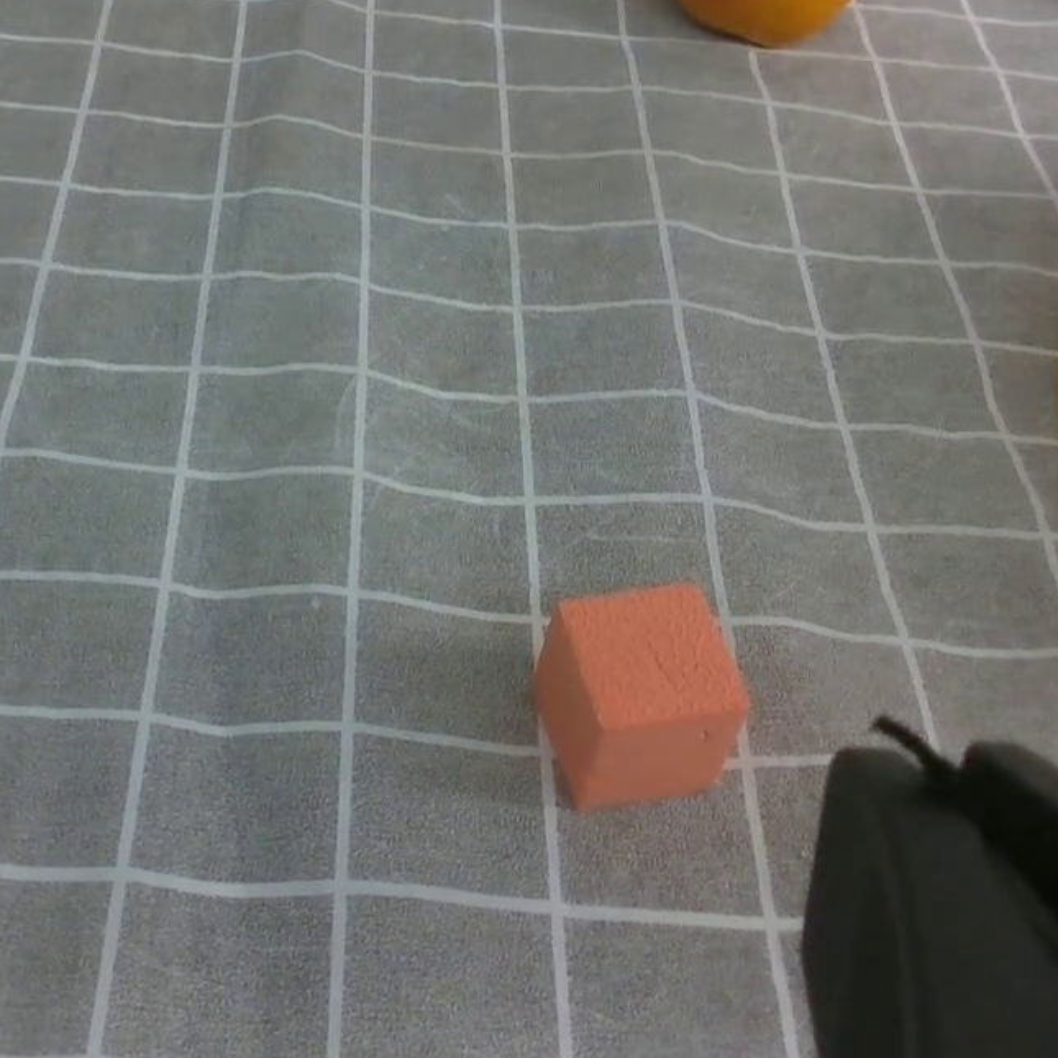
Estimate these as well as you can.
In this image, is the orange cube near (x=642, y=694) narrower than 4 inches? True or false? true
